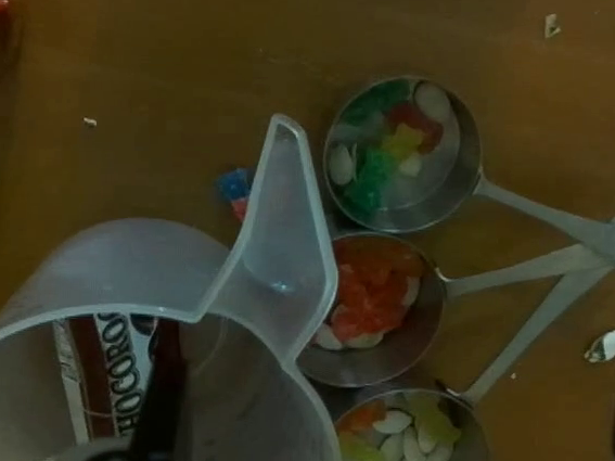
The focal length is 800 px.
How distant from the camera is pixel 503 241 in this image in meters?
0.364

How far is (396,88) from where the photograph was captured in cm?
32.7

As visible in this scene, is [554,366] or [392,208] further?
[554,366]

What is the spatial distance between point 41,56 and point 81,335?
0.112 metres

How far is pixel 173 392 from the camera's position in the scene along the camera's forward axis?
0.451 feet

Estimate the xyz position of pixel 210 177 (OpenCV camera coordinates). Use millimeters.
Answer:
(-41, -22, 339)

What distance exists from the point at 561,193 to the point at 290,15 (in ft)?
0.469

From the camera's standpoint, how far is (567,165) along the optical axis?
357 millimetres

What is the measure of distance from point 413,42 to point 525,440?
0.210 m

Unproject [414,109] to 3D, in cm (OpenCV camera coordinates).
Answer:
(4.3, -4.9, 33.0)

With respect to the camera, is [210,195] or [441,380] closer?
[210,195]

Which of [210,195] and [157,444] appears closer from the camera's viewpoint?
[157,444]

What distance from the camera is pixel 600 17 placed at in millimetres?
337

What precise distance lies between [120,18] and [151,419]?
22.2cm

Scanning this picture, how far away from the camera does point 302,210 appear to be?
25.4cm

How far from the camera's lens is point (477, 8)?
32.9cm

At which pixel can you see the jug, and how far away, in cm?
(132, 265), 26.1 cm

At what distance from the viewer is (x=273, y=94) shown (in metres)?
0.331
